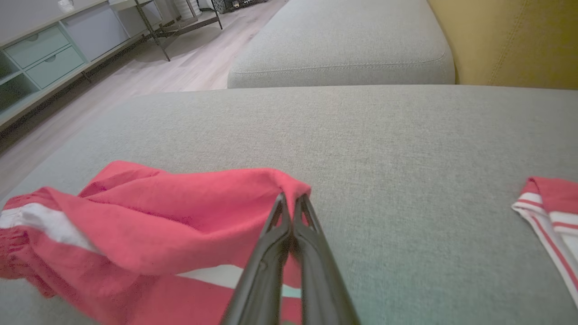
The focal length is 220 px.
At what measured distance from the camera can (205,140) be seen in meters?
0.314

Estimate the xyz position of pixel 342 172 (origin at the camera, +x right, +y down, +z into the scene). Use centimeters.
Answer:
(5.5, -0.8, 22.7)

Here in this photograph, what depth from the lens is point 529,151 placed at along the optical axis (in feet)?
0.673

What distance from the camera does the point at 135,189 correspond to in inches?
7.45

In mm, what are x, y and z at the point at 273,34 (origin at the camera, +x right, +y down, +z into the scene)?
(-44, -419, 632)

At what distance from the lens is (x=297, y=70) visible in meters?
0.530

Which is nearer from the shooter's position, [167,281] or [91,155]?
[167,281]

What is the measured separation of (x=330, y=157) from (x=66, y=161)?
0.454m

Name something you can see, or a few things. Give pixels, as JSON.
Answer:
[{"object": "cloth", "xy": [180, 212]}]

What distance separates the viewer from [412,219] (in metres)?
0.183

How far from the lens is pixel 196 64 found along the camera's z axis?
168.9 centimetres

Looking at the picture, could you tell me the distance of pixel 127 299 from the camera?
17.6 cm

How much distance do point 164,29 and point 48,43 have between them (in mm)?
1249

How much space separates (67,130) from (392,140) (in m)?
1.959

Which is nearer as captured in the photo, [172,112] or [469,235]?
[469,235]

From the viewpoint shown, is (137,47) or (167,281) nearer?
(167,281)

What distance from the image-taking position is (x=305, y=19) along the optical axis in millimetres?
650

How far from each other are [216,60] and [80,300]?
1.825m
